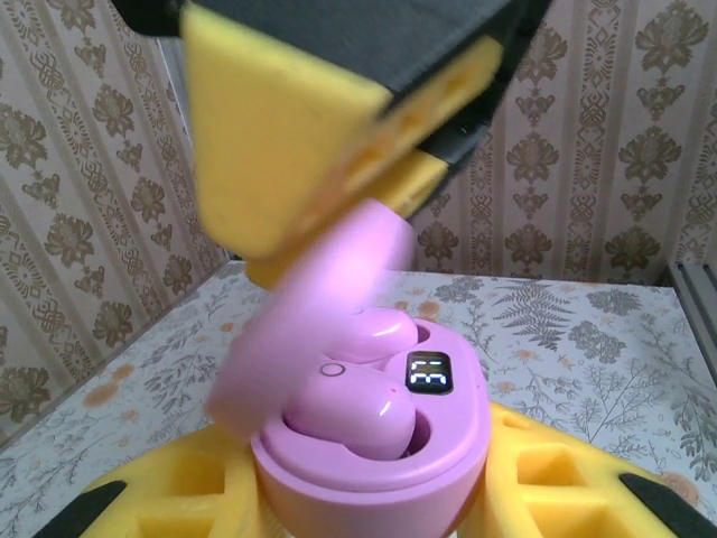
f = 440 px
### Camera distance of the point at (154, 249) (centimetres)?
Roughly 70.0cm.

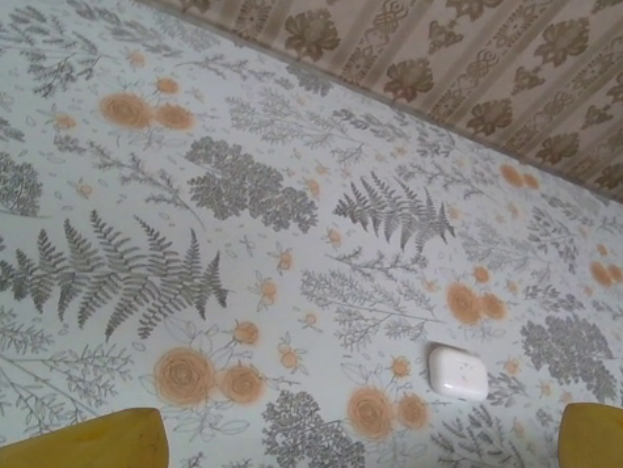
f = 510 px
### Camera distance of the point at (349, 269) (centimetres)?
Roughly 47.2cm.

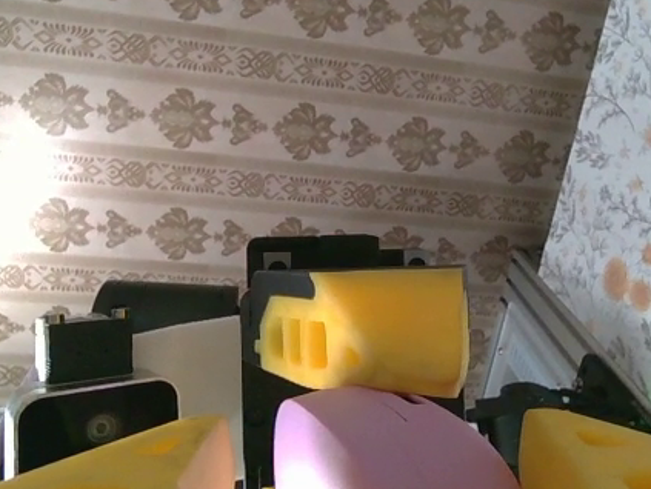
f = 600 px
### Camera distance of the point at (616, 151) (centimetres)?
Roughly 56.3cm.

